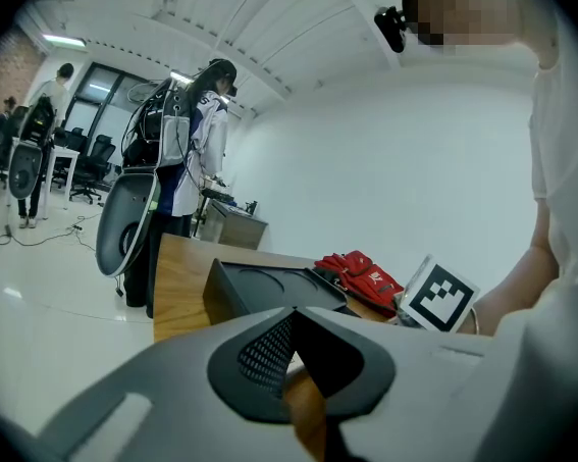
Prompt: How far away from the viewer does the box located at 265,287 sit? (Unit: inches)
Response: From the viewpoint of this photo, the box located at 265,287 is 9 inches away.

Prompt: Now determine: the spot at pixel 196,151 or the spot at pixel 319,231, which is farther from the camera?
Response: Of the spot at pixel 196,151 and the spot at pixel 319,231, the one sitting further away is the spot at pixel 319,231.

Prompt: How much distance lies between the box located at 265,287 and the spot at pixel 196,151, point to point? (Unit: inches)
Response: The segment joining the box located at 265,287 and the spot at pixel 196,151 has a length of 29 inches.

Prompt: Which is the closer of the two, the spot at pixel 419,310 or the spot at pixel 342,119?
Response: Between the spot at pixel 419,310 and the spot at pixel 342,119, the one that comes first in depth is the spot at pixel 419,310.

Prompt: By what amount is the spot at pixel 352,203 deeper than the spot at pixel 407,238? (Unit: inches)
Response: Seen from the camera, the spot at pixel 352,203 lies further off than the spot at pixel 407,238 by about 12 inches.

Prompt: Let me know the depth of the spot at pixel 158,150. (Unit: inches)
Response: From where the picture was taken, the spot at pixel 158,150 is about 18 inches away.

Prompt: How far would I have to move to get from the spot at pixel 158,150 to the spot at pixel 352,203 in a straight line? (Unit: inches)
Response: The distance from the spot at pixel 158,150 to the spot at pixel 352,203 is 47 inches.

